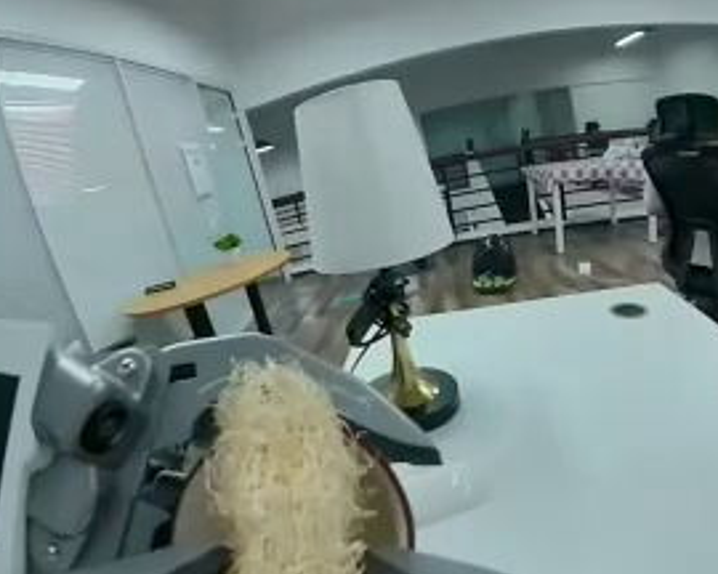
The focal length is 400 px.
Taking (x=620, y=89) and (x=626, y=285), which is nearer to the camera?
(x=626, y=285)

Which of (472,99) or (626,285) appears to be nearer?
(626,285)

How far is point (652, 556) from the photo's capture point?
0.246 m

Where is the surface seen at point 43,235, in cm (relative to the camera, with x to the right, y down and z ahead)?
(-160.7, -32.5, 172.0)

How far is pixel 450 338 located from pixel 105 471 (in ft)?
2.025

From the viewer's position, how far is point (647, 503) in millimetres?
296

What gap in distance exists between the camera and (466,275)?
12.248ft

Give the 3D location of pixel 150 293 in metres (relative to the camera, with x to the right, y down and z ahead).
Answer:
(-1.234, 0.013, 2.198)

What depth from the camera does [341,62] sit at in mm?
4465

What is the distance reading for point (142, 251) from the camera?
2.482 m

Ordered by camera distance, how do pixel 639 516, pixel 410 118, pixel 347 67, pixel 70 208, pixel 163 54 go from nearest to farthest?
pixel 639 516 → pixel 410 118 → pixel 70 208 → pixel 163 54 → pixel 347 67

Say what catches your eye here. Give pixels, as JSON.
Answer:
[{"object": "straw-coloured fibre scrubber", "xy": [285, 546]}, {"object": "cup", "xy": [381, 474]}]

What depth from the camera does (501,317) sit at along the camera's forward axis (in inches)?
28.25

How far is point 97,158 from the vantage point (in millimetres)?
2202

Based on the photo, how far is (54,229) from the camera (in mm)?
1791

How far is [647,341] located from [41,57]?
9.812 ft

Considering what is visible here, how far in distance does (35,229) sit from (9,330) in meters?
2.229

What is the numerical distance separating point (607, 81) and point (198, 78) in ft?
16.022
